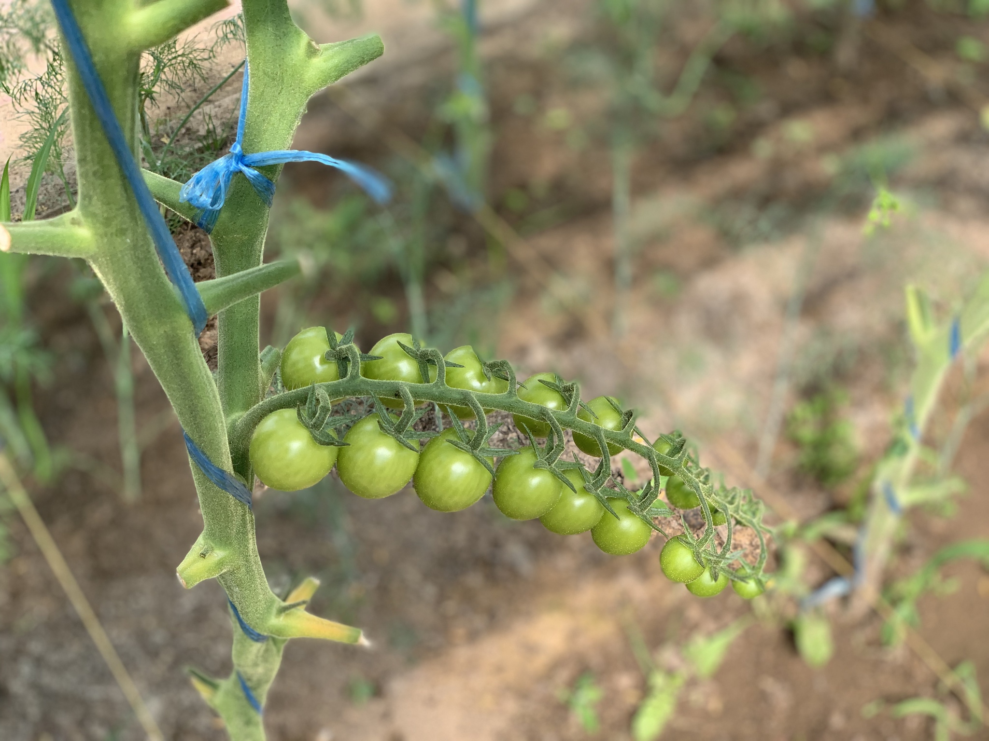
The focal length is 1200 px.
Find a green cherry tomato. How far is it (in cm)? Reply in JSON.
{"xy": [288, 453], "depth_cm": 35.0}
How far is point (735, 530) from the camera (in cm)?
39.0
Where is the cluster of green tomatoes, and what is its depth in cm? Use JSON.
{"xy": [456, 461], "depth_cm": 35.9}
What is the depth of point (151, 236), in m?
0.335
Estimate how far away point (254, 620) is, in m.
0.425
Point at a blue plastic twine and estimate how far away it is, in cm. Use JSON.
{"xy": [238, 161], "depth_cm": 36.4}
